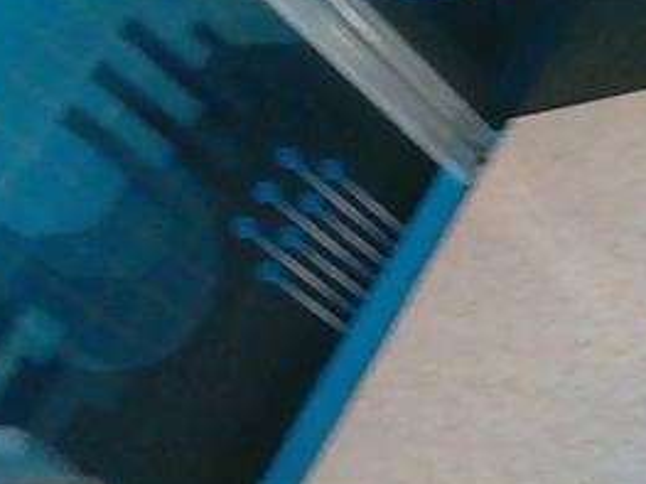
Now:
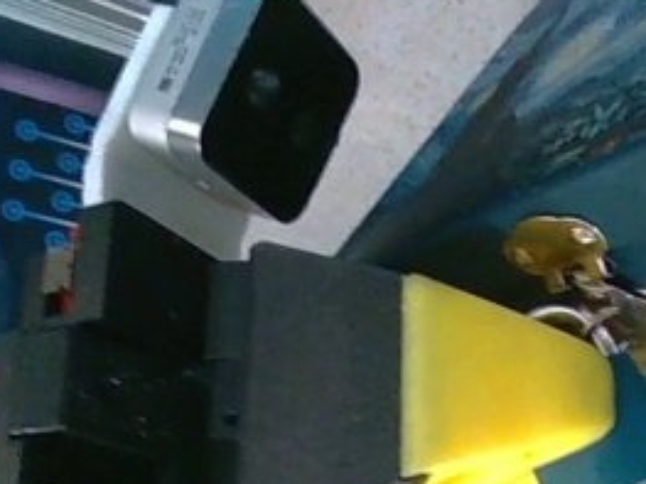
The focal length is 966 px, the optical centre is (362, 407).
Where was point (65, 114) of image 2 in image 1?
[325, 156]
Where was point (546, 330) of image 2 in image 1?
out of view
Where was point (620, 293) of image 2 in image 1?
out of view
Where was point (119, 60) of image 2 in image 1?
[392, 125]
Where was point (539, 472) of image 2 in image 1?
out of view
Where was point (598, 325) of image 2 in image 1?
out of view
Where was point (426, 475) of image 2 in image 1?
out of view
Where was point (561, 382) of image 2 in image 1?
out of view
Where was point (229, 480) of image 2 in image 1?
out of view
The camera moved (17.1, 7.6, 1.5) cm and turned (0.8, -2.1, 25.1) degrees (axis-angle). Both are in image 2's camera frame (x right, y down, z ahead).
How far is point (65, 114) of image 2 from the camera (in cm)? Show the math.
Match in image 1: (325, 156)
Lens distortion: small
With the camera's turn undone = (325, 156) rotated by (-0.8, 2.1, -25.1) degrees = (260, 202)
Parallax in x = 260 - 65 = 195 px
Pixels from centre = 260 - 362 = -102 px
Depth = (focal length * move right - pixels from centre * move ahead) / parallax = (966 * 17.1 - (-102) * 1.5) / 195 = (16518.6 - (-153)) / 195 = 16671.6 / 195 = 85.5 cm
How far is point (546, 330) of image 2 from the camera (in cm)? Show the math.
Match in image 1: out of view, so can't triangulate
Depth: about 16.4 cm
